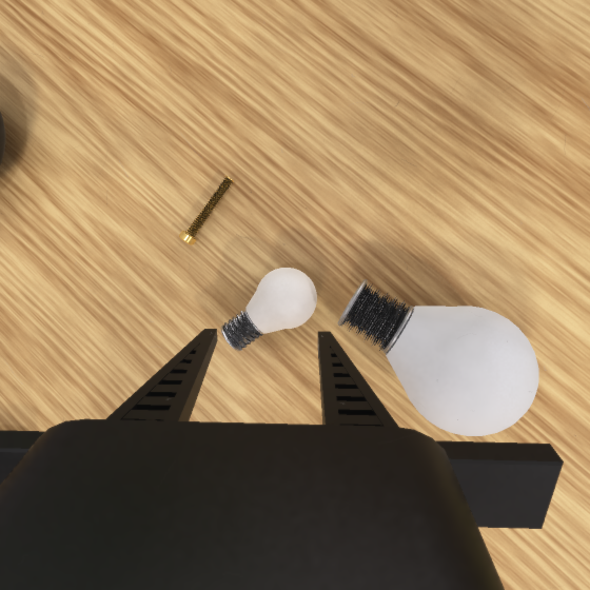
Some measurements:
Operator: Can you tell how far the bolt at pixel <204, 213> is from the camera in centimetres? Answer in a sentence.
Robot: The z-distance from the camera to the bolt at pixel <204, 213> is 23.8 centimetres.
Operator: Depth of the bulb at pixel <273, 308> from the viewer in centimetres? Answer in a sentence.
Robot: In this image, the depth of the bulb at pixel <273, 308> is roughly 20.7 centimetres.
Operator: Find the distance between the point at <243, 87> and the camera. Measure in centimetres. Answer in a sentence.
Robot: Along the camera's viewing axis, the point at <243, 87> is 24.2 centimetres out.
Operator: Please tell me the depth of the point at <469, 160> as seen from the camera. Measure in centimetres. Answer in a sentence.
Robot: The camera's distance to the point at <469, 160> comes out to 22.0 centimetres.
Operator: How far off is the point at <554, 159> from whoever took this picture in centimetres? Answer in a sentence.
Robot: The point at <554, 159> is at a depth of 21.3 centimetres.
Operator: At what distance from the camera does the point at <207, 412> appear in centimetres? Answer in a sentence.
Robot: The distance between the lens and the point at <207, 412> is 24.3 centimetres.
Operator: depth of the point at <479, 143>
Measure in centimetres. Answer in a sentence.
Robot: The point at <479, 143> sits 22.0 centimetres from the camera.
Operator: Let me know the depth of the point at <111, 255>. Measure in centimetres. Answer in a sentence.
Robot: The camera depth at the point at <111, 255> is 25.5 centimetres.
